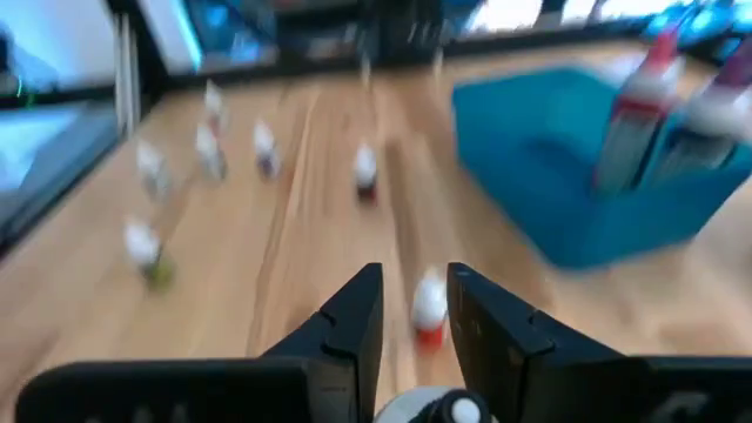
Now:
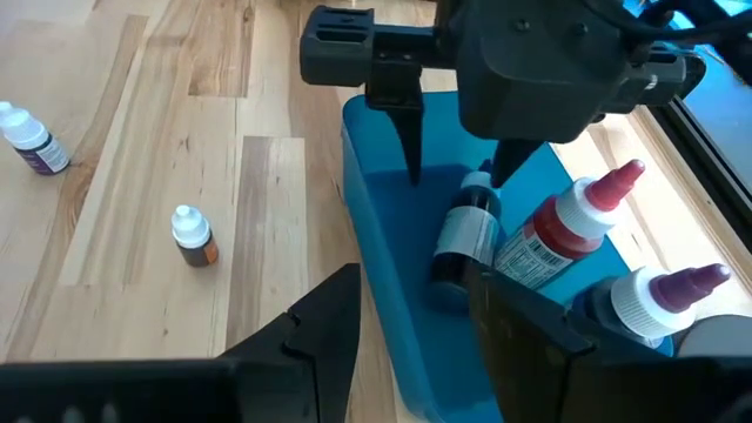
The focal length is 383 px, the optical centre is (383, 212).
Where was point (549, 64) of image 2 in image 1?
moved
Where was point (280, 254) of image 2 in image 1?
[421, 194]
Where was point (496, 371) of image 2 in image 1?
on the gripper
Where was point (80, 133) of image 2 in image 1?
[283, 156]
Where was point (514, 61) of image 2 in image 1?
moved
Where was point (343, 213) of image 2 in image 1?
[461, 169]
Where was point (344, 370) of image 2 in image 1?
on the gripper
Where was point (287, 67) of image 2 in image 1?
[402, 108]
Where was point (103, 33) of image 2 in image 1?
[286, 114]
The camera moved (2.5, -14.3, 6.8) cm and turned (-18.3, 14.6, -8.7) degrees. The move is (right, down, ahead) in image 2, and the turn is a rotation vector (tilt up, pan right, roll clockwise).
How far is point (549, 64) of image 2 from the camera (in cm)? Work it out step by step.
Match in image 1: it moved, so can't triangulate
Estimated depth ≈ 12.0 cm
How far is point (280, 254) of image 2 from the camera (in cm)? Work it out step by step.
Match in image 1: (421, 194)
Lens distortion: small
With the camera's turn undone = (421, 194) rotated by (18.3, -14.6, 8.7) degrees = (334, 63)
Disparity in y = 63 - 254 = -191 px
Pixels from centre = 63 - 212 = -149 px
Depth = (focal length * move down - pixels from centre * move ahead) / disparity = (383 * (-14.3) - (-149) * 6.8) / (-191) = (-5476.9 - (-1013.2)) / (-191) = -4463.7 / (-191) = 23.4 cm
